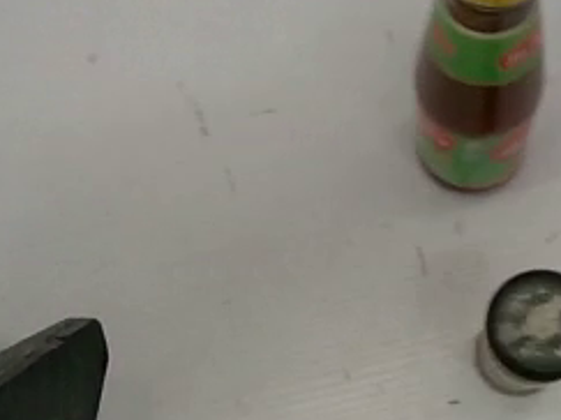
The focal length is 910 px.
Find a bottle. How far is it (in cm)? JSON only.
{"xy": [479, 72], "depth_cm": 31.7}
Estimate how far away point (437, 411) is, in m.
0.42
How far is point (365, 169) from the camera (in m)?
0.45
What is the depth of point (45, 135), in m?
0.47
